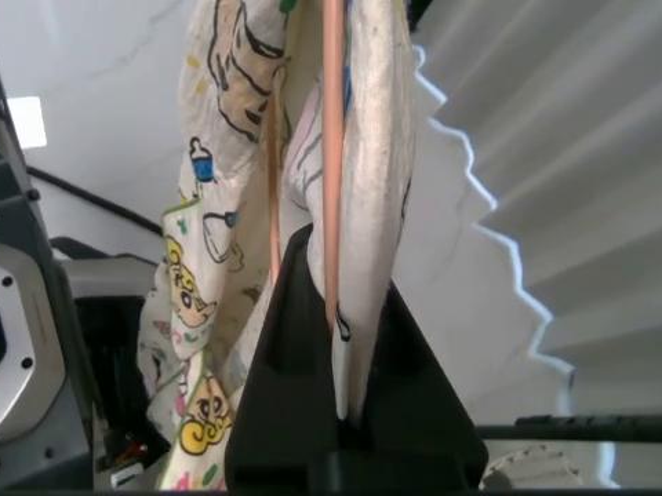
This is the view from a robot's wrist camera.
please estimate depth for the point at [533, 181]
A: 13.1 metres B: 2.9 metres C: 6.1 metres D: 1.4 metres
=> D
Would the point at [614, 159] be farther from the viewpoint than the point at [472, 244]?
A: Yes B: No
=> B
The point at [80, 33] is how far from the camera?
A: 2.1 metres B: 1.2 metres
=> B
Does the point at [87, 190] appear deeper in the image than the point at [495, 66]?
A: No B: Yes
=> A
